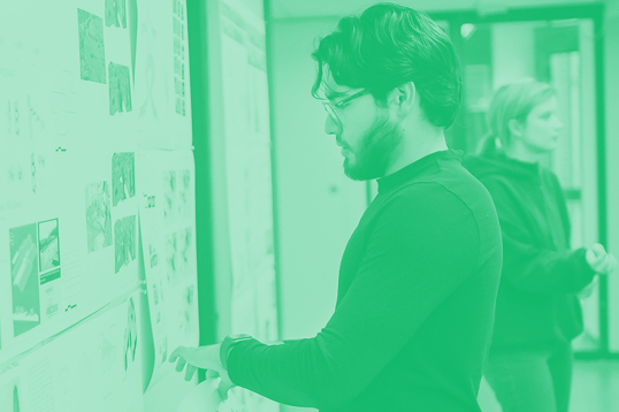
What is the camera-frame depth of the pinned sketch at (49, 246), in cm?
120.1
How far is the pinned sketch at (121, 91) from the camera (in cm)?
153.6
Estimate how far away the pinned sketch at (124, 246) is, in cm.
157.3
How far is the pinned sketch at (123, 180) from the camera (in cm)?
157.0
